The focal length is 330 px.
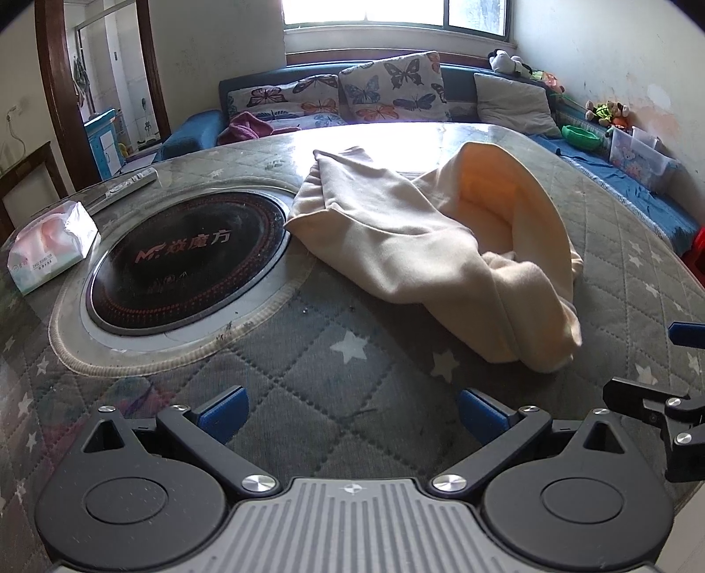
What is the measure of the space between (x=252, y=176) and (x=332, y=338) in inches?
11.90

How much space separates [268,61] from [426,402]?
6.623 feet

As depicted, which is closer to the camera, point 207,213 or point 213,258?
point 213,258

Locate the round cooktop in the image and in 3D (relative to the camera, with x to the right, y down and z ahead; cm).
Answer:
(185,260), at (-16.3, -4.8, 28.4)

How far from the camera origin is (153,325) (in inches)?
8.93

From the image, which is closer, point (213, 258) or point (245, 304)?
point (245, 304)

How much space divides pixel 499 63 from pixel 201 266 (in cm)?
238.6

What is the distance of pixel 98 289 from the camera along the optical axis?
0.26 metres

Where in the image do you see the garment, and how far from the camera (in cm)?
(423,247), 22.1 cm

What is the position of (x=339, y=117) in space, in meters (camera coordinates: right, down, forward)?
(-0.080, -1.007, 1.501)

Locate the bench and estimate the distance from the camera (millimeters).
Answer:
(335, 375), 192 millimeters

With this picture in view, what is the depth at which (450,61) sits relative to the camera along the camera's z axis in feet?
5.90

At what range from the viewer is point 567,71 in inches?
61.56

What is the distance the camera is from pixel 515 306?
0.15 metres

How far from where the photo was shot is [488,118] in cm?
164.7

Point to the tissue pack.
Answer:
[49, 247]

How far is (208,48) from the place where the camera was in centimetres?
126.7

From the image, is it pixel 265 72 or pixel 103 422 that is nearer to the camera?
pixel 103 422

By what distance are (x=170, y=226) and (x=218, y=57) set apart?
1760 millimetres

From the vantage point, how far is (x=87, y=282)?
0.887ft

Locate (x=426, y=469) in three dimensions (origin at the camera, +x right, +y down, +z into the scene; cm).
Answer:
(3.7, 8.1, 15.0)
